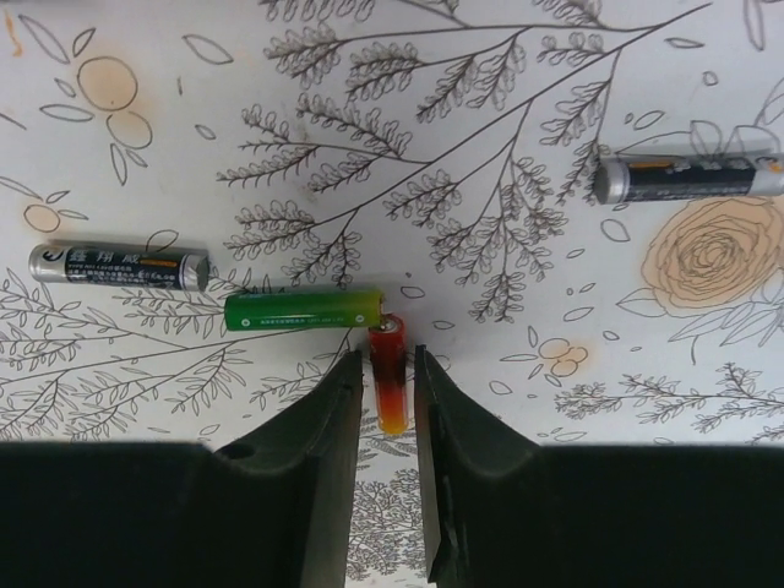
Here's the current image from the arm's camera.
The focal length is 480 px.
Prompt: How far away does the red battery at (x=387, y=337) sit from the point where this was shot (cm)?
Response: ~13.9 cm

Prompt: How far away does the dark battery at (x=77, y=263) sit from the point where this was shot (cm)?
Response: ~12.0 cm

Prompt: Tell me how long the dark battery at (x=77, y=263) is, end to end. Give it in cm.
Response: ~4.3 cm

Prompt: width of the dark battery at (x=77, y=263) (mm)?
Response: ~10 mm

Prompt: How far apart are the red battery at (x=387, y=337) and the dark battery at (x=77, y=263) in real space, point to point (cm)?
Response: ~8.3 cm

